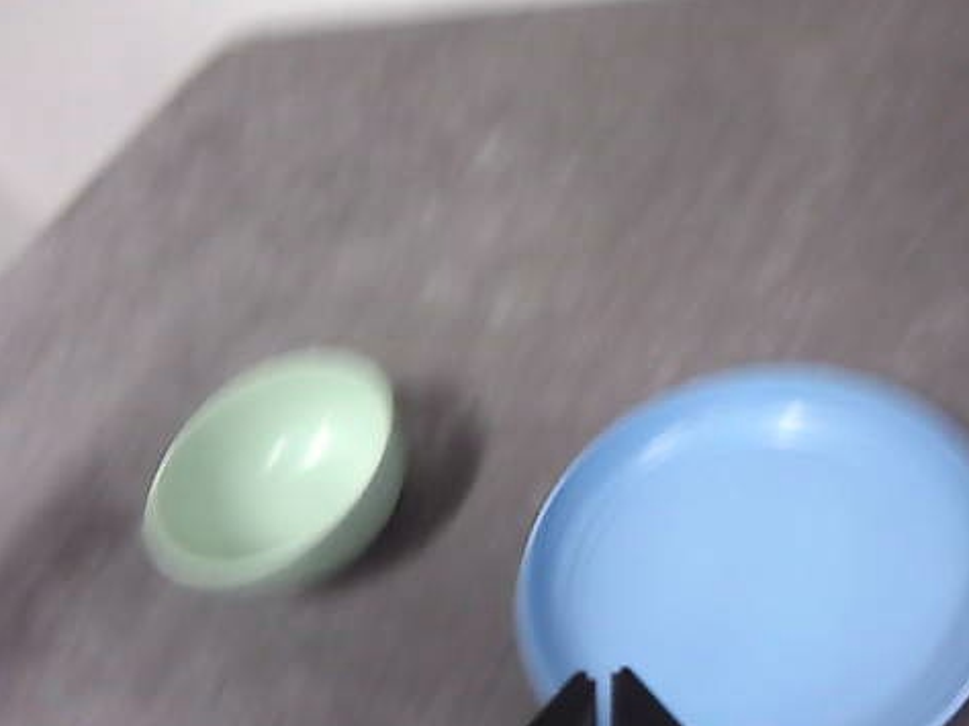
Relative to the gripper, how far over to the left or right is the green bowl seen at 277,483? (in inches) left 7.2 in
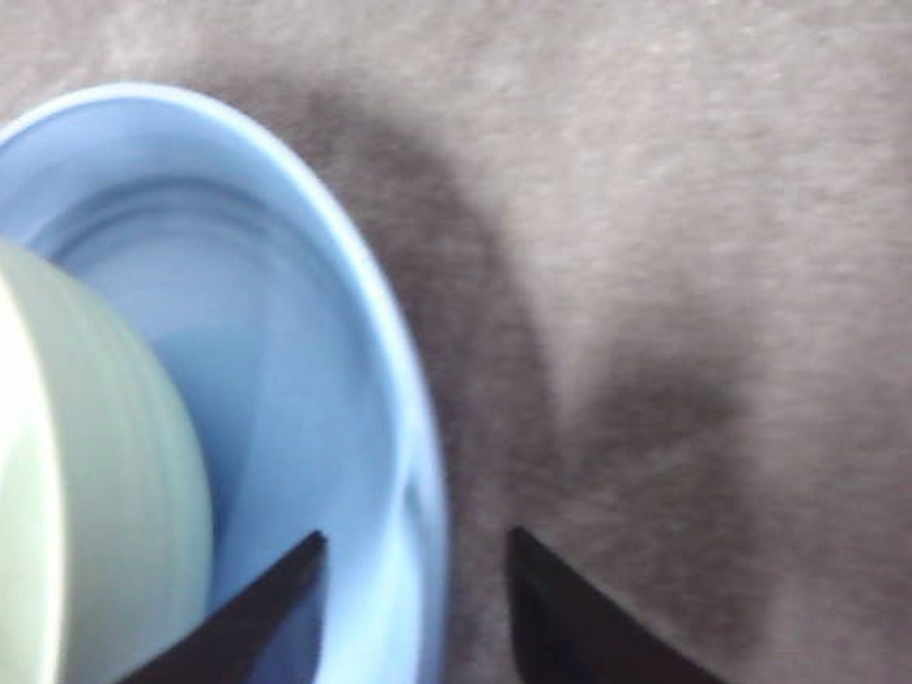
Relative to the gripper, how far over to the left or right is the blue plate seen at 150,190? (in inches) left 2.6 in
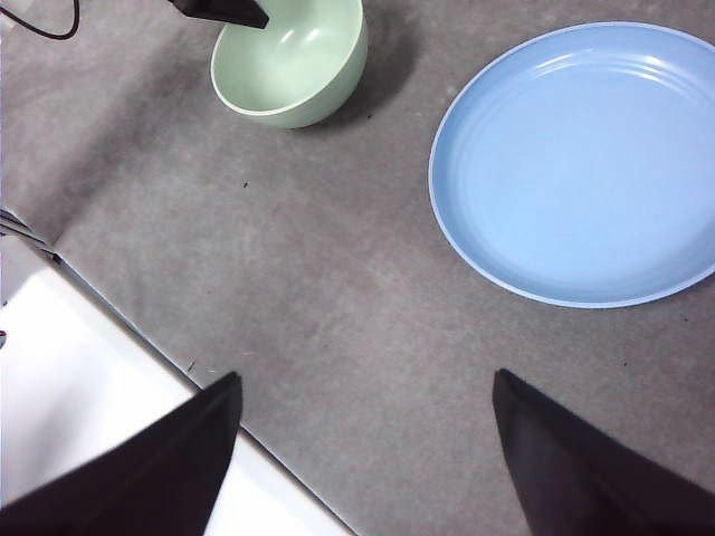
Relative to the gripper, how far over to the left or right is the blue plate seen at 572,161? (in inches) right 5.5 in
